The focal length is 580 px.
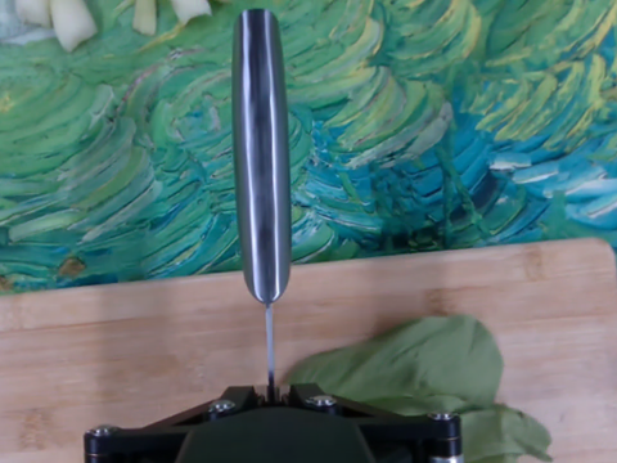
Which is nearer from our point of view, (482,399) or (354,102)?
(482,399)

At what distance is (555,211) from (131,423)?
9.45 inches

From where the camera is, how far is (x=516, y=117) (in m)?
0.316

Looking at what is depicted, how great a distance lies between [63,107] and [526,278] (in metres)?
0.255

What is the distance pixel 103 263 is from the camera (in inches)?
11.73

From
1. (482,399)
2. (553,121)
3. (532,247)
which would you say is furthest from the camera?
(553,121)

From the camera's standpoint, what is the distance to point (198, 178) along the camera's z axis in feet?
1.004

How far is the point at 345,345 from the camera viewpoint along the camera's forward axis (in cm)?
28.3

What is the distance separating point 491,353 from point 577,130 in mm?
131

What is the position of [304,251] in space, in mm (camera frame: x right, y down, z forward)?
(-2, 10, 304)

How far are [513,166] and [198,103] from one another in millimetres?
171

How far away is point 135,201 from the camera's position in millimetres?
303

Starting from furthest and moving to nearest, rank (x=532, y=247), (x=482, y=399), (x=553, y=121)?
(x=553, y=121) > (x=532, y=247) > (x=482, y=399)

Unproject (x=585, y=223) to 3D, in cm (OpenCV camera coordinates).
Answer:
(14.4, -0.4, 31.3)

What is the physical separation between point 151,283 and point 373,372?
0.380ft

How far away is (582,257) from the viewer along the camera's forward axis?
0.293 meters

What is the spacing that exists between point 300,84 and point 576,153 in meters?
0.151

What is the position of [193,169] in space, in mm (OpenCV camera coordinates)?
(-61, -33, 307)

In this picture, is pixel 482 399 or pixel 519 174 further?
pixel 519 174

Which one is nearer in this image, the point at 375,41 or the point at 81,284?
the point at 81,284

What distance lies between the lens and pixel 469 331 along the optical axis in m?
0.280

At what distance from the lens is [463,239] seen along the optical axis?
1.014 ft

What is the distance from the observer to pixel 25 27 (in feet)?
1.018
